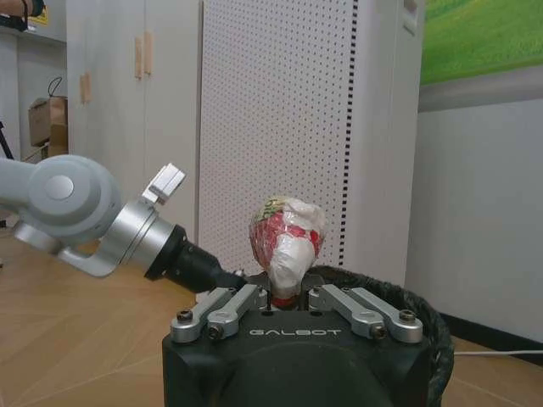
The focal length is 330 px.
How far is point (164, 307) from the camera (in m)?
1.125
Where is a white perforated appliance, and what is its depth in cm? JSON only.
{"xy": [310, 80], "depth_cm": 77.1}
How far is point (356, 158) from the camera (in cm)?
70.5
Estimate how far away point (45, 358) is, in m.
0.801
